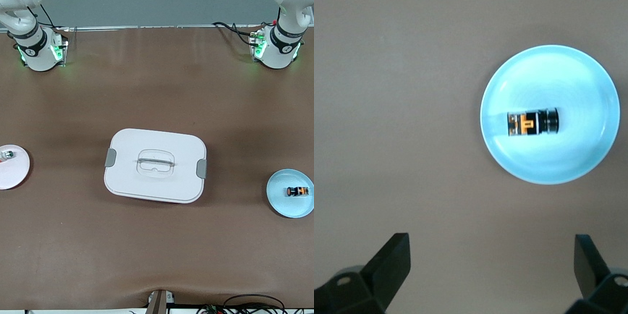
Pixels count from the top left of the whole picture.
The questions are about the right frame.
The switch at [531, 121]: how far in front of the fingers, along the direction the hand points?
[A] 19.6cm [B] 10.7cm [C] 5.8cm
[A] 19.6cm
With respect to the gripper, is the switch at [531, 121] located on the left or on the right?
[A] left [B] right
[B] right
